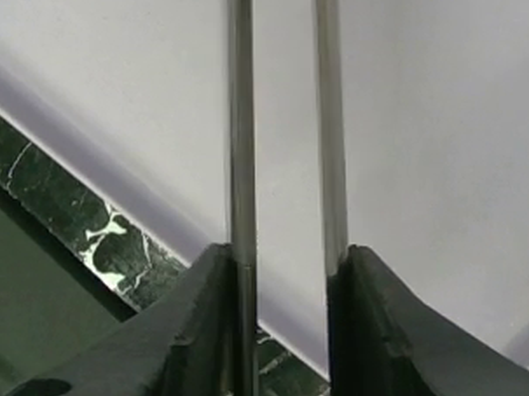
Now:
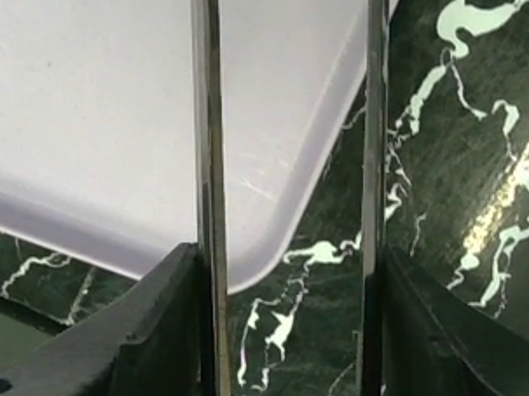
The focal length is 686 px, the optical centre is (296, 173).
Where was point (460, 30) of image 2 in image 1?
out of view
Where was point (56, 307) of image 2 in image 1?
hidden
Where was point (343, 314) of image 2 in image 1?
out of view
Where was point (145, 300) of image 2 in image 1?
on the gripper
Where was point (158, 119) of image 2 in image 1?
[419, 247]
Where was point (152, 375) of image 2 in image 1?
on the gripper
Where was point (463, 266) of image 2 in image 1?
out of view
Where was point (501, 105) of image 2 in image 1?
out of view
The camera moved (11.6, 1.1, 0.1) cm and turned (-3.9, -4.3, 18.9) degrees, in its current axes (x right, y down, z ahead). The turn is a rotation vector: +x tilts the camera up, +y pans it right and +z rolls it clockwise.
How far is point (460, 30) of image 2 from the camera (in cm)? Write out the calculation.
Match in image 1: out of view, so can't triangulate
Depth by eye: about 23.2 cm
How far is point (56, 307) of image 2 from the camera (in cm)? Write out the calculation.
Match in image 1: hidden, so can't triangulate
Depth by eye: about 27.8 cm
